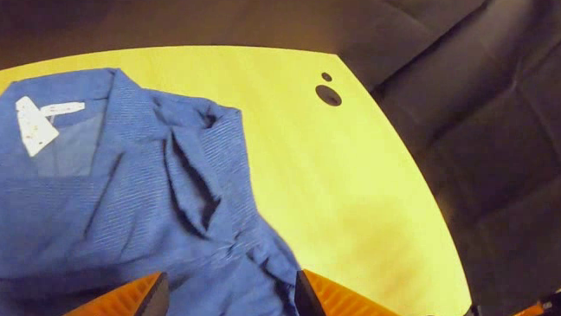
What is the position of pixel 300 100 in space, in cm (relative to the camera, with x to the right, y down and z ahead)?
(3.4, -10.2, 43.0)

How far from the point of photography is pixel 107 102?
0.286 metres

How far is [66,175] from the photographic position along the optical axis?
0.225 m

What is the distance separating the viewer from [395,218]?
38.6 centimetres

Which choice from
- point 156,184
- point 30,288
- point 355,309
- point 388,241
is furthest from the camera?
point 388,241

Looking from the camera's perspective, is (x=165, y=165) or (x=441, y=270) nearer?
(x=165, y=165)

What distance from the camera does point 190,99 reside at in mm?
349

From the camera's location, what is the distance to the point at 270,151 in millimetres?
350

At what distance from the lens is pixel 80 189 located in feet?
0.725

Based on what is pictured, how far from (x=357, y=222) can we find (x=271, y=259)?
0.464 ft

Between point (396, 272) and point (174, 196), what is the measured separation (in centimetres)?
31.6

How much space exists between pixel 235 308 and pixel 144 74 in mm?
351

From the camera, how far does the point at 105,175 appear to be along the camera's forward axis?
244 millimetres

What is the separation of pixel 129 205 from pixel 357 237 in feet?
0.899

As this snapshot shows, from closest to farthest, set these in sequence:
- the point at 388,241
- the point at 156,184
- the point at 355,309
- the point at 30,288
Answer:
1. the point at 355,309
2. the point at 30,288
3. the point at 156,184
4. the point at 388,241

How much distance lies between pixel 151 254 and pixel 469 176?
0.763 meters

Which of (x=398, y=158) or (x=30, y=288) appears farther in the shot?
(x=398, y=158)

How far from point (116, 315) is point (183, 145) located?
0.226 meters

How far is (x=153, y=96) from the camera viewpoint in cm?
32.5

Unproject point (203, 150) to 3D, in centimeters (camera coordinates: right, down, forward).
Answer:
(-8.3, -1.0, 29.5)

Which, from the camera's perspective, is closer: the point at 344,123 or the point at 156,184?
the point at 156,184

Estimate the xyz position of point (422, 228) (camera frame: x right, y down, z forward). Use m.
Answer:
(0.243, 0.124, 0.409)

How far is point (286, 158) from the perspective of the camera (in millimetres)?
353
